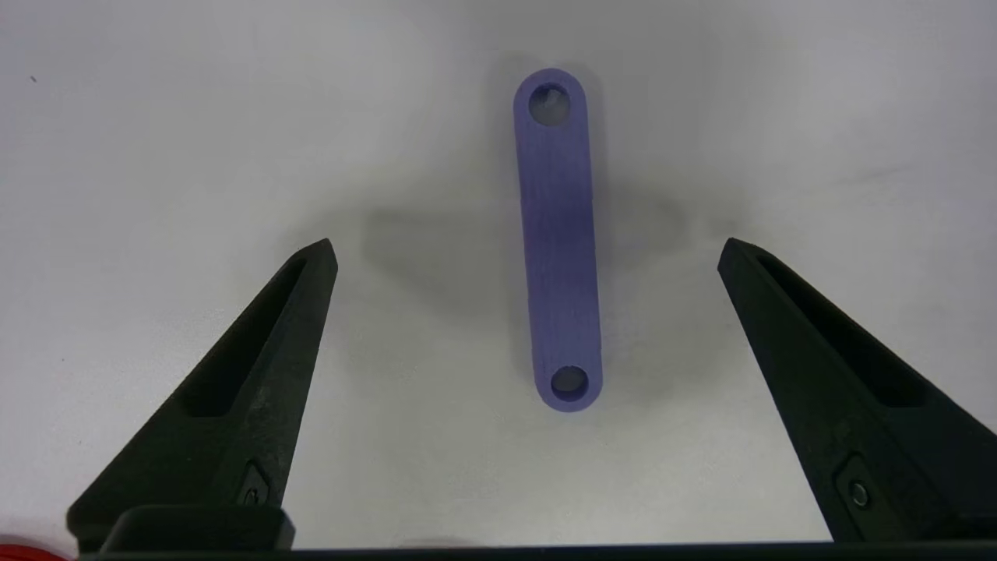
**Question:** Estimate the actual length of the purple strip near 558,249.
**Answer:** 0.088 m

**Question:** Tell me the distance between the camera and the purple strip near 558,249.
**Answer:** 0.128 m

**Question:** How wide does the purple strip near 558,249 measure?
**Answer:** 0.018 m

